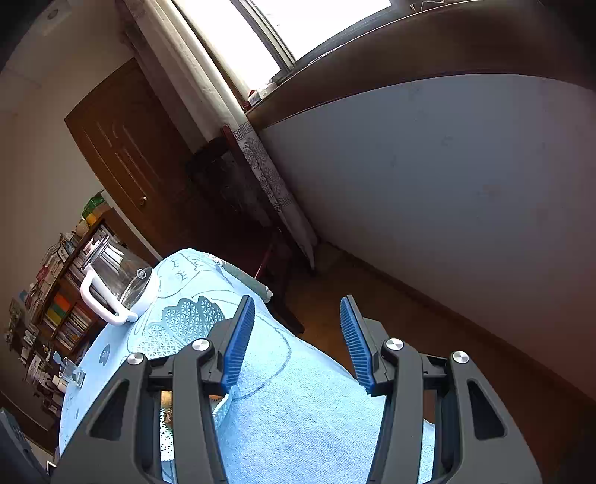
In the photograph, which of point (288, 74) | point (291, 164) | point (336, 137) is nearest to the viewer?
point (336, 137)

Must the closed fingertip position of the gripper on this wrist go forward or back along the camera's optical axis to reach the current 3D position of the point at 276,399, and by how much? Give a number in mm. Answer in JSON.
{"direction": "forward", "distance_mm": 37}

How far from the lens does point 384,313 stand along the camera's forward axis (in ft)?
2.936

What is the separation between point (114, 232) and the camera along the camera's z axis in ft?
4.495

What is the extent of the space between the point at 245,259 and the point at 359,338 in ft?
3.955

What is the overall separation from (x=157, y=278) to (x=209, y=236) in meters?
1.494

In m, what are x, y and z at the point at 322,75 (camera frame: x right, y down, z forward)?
(0.064, -0.401, 0.436)

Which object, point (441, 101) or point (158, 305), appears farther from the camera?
point (158, 305)

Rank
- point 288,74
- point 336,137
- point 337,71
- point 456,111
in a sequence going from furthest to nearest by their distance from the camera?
point 288,74
point 336,137
point 337,71
point 456,111

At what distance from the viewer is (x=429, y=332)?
71.4 cm

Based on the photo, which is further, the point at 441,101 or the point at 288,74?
the point at 288,74

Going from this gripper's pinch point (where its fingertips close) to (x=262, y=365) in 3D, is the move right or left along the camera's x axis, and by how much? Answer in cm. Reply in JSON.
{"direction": "left", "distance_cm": 3.4}

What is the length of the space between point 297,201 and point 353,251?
0.377 m

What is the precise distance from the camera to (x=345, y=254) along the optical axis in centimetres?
118.6

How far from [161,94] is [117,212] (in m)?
0.997

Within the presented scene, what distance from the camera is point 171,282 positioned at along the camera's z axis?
44.9 centimetres

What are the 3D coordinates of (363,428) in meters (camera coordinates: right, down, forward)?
(0.051, 0.138, 0.123)

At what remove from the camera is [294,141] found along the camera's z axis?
0.776m

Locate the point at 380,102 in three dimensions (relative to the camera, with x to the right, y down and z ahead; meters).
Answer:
(0.174, -0.288, 0.378)

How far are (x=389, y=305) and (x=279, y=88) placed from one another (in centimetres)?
93.2

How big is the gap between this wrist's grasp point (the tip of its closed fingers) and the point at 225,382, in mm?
70

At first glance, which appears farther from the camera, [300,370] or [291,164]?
[291,164]

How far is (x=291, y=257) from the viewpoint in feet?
4.276

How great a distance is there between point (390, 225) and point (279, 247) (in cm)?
71.8

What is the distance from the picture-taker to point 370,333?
0.284 ft

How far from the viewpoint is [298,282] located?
1.318 meters

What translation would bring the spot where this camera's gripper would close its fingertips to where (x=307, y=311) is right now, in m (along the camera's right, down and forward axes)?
(0.063, 0.307, 1.007)
